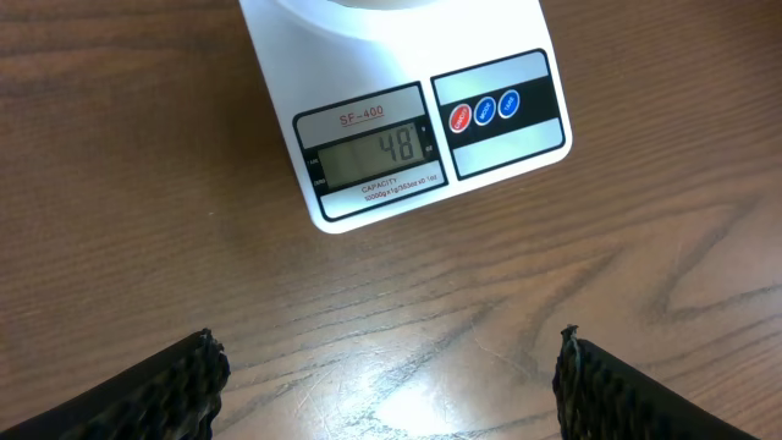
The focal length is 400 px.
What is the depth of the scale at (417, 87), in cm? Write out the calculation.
Real span ≈ 15.1 cm
Edges: (279, 120), (548, 33)
Span in the image = √((548 − 279)² + (120 − 33)²) = 283 px
Depth = focal length × real span ÷ span in the image = 400 × 15.1 ÷ 283 = 21.3 cm
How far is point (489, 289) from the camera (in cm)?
22.8
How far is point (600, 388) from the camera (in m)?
0.080
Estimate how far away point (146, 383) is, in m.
0.069
